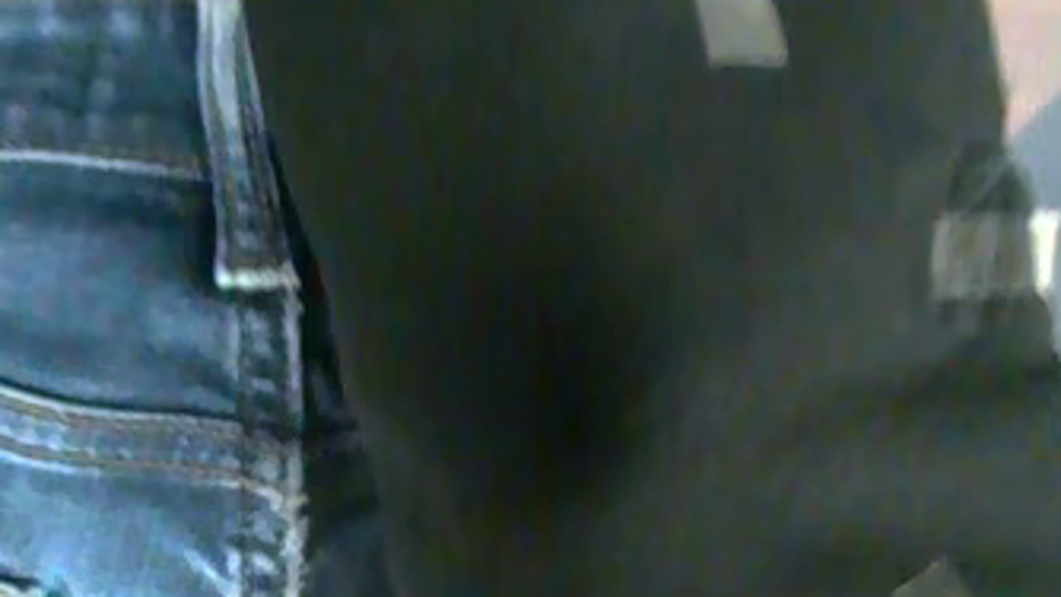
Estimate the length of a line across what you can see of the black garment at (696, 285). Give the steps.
True size: about 11.6 cm
Opposite edges: (343, 373), (1025, 204)
Size in the image = sqrt((1025 - 343)^2 + (373 - 204)^2) = 703 px
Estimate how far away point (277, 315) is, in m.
0.179
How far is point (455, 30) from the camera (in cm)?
15.2
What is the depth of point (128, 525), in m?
0.178
